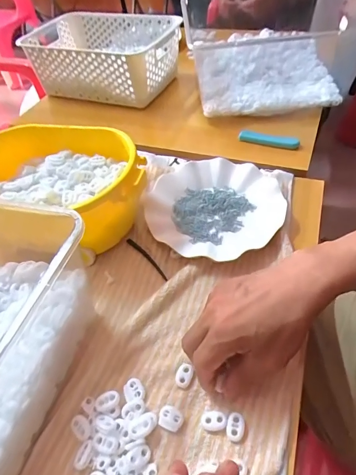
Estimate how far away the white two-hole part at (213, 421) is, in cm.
29.7
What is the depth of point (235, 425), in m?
0.291
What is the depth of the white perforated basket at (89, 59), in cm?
72.5
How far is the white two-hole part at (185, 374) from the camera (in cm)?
32.5
